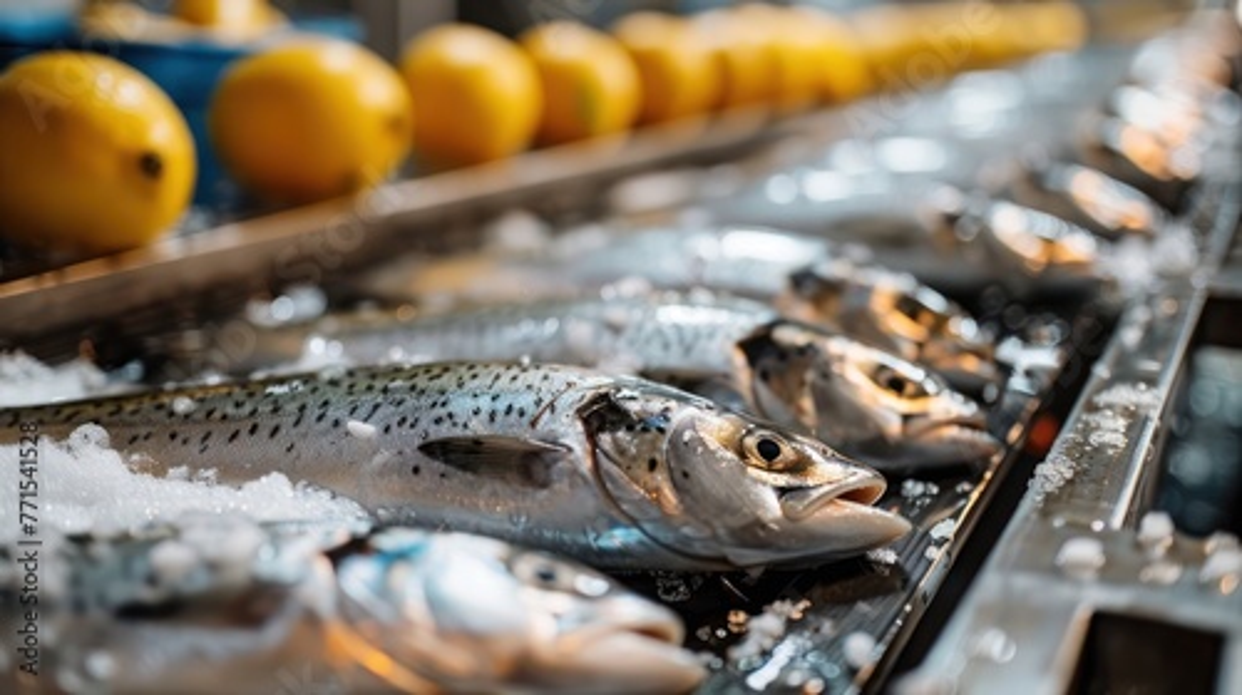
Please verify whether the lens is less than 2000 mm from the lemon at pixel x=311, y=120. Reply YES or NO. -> YES
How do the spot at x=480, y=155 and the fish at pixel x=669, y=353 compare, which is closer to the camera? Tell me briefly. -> The closer one is the fish at pixel x=669, y=353.
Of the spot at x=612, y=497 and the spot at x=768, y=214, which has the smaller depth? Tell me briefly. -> The spot at x=612, y=497.
